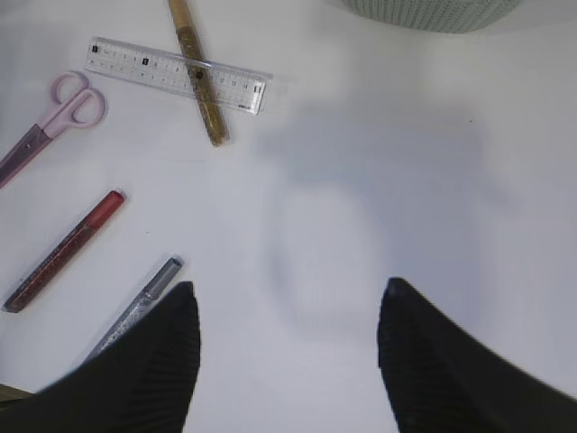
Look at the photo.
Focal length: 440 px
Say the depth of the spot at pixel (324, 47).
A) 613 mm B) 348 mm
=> B
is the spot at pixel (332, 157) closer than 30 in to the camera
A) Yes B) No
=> A
